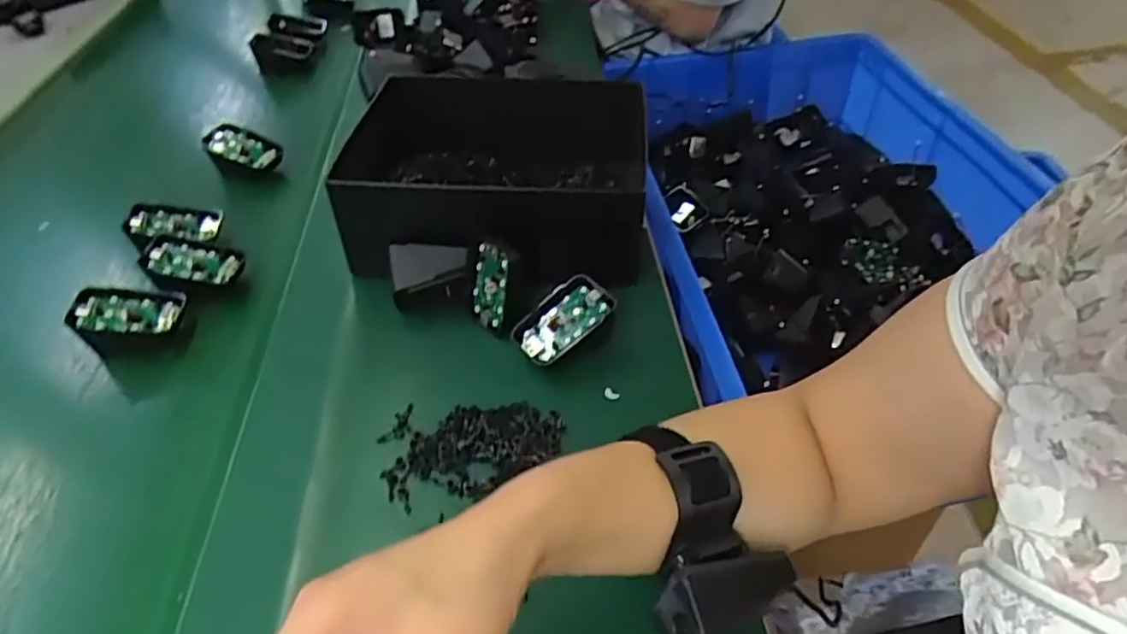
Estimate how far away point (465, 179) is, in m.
0.545
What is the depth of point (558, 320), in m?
0.472
